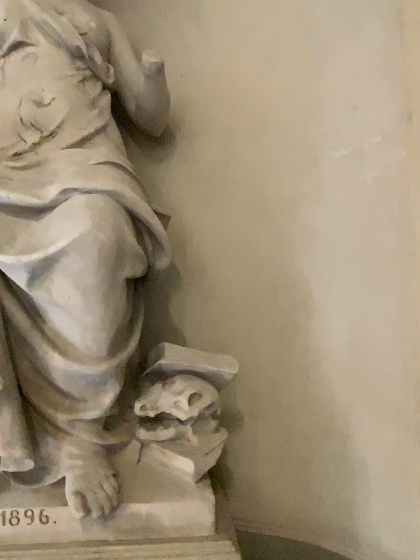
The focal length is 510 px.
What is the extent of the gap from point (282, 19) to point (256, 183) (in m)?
0.91

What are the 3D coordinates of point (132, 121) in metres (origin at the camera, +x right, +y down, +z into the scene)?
(-0.45, -0.92, 2.94)

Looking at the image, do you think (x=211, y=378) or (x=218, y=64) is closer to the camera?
(x=211, y=378)

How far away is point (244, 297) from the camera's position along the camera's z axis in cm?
279

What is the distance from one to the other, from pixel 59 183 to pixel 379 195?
1.36m

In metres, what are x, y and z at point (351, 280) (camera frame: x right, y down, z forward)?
(0.67, 0.00, 2.39)

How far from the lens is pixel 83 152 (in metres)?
2.16

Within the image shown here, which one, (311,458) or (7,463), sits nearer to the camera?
(7,463)

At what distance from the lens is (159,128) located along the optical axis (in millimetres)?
2736

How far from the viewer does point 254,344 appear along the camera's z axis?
2.75m

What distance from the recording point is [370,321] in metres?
2.27

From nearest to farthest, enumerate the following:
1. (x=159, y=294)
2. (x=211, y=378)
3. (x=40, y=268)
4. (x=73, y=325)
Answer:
(x=40, y=268)
(x=73, y=325)
(x=211, y=378)
(x=159, y=294)

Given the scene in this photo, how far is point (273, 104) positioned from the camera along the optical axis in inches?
111

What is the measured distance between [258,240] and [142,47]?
1.45m

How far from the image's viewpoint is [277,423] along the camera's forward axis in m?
2.64

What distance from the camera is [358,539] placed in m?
2.27

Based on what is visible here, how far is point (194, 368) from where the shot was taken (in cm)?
220

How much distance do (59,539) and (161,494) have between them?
1.32 ft

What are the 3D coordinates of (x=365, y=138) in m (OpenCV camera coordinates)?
(0.72, -0.66, 2.34)

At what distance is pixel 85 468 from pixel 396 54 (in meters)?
2.11

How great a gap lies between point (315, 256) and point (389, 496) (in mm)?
1151

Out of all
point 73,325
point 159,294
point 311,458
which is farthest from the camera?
point 159,294

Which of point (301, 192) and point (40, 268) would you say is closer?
point (40, 268)
